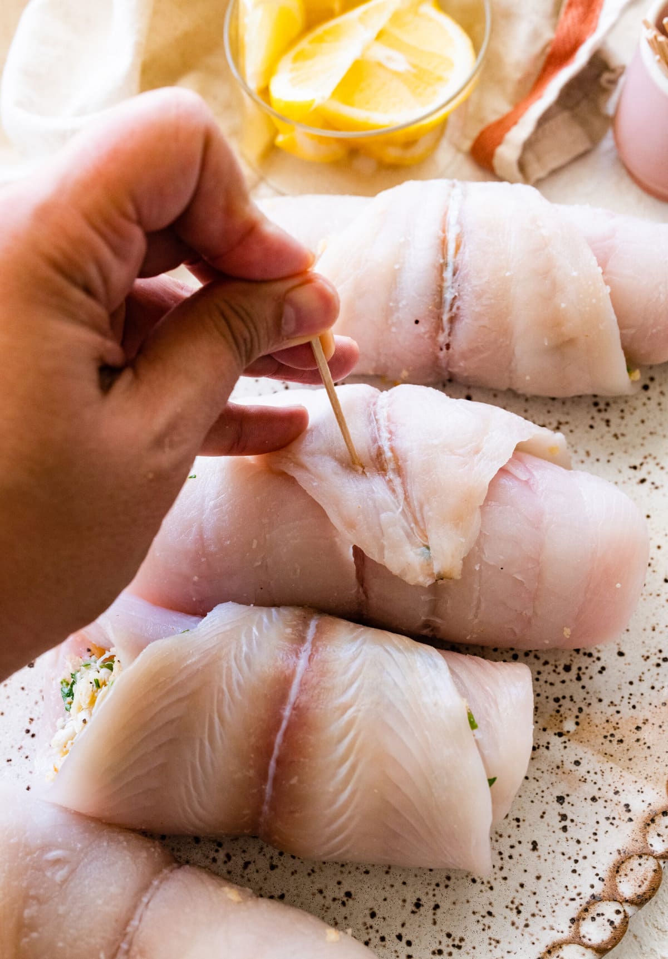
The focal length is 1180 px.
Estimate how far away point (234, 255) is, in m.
0.21
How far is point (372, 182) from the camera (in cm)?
35.5
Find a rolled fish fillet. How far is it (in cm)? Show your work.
Location: (411, 527)
Edge pixels: (170, 512), (645, 539)
Size in the image = √((645 - 170)² + (539 - 512)²) = 476 px
Physical size ≈ 11.2 cm
Distance = focal length · physical size / size in the image = 1180 · 11.2 / 476 = 27.8 cm
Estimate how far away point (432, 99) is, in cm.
33.2
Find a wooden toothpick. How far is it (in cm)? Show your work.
Location: (334, 401)
Edge pixels: (313, 339), (362, 471)
Size in the image = √((362 - 313)² + (471 - 339)²) = 141 px
Physical size ≈ 3.0 cm
Distance = focal length · physical size / size in the image = 1180 · 3.0 / 141 = 25.1 cm
